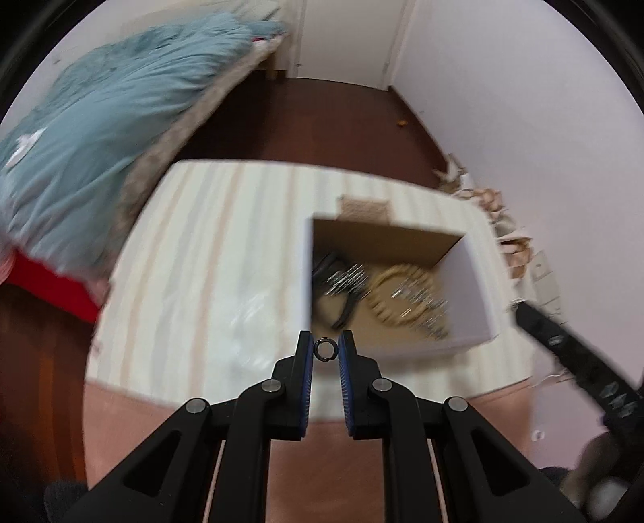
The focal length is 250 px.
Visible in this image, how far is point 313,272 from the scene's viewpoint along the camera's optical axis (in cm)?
23.5

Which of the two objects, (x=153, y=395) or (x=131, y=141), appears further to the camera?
(x=131, y=141)

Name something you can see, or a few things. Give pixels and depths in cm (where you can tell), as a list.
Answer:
- open white cardboard box (477, 278): 21.8 cm
- wooden bead bracelet (397, 296)
- small dark ring (325, 348)
- striped tablecloth (209, 258): 25.9 cm

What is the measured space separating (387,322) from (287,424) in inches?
7.96

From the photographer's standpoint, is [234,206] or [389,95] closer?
[234,206]

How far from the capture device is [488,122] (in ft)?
2.520

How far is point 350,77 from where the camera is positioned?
170.8 cm

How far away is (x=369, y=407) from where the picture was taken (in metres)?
0.072

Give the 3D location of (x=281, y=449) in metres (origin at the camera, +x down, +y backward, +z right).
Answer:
(0.158, -0.178, -0.038)

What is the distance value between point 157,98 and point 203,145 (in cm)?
88.5

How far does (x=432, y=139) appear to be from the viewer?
4.188 feet

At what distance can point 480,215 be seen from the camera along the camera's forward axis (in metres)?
0.382

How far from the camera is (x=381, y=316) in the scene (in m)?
0.252

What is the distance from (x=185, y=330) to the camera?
8.49 inches

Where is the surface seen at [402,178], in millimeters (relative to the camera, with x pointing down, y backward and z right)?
(-468, -1120, 392)

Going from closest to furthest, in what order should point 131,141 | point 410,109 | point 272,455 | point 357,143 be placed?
point 272,455
point 131,141
point 357,143
point 410,109

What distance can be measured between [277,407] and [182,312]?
20.1 centimetres

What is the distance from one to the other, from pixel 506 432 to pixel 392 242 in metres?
0.290
